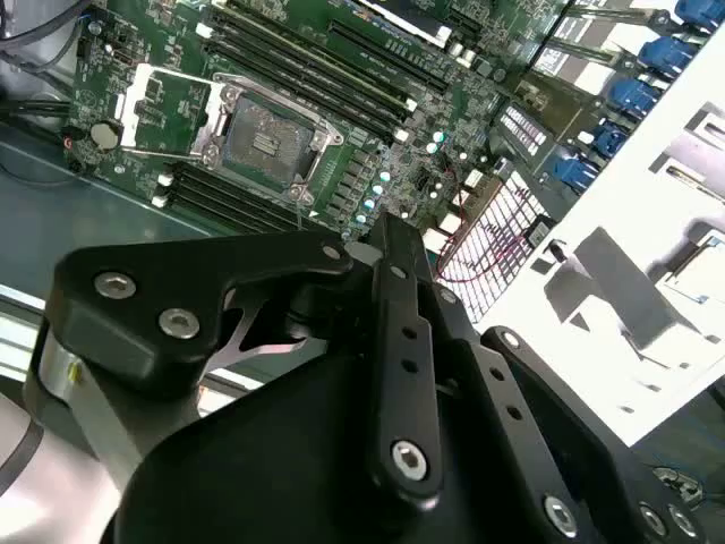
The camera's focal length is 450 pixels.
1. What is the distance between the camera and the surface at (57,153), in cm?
36.4 cm
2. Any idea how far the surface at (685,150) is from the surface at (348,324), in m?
0.364 m
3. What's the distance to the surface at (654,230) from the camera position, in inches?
15.1 in
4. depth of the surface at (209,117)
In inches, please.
12.8 in
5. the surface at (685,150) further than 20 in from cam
No
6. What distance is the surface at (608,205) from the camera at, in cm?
20.0 cm
